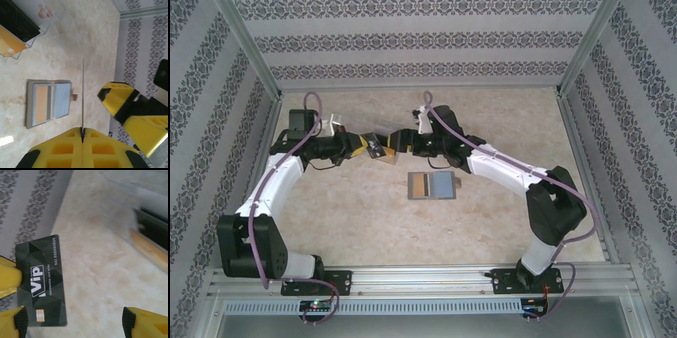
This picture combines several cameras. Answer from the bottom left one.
In the pointing direction, the distance still to close between the jaws and the black card at (x=42, y=280) is 5.0 centimetres.
In the photo, the black card at (x=42, y=280) is found to the left of the gripper.
